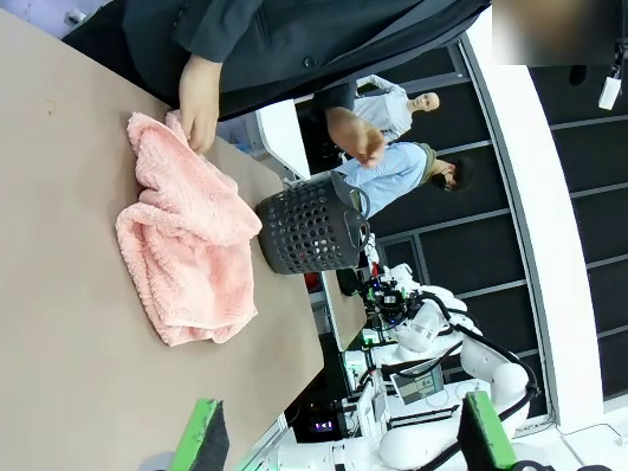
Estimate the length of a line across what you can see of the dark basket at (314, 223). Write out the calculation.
Real span ≈ 21.1 cm
Edge pixels: (310, 181), (318, 271)
Apparent span = √((318 - 310)² + (271 - 181)²) = 90 px
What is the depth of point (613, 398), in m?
4.414
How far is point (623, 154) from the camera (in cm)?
421.5
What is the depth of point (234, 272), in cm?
65.4
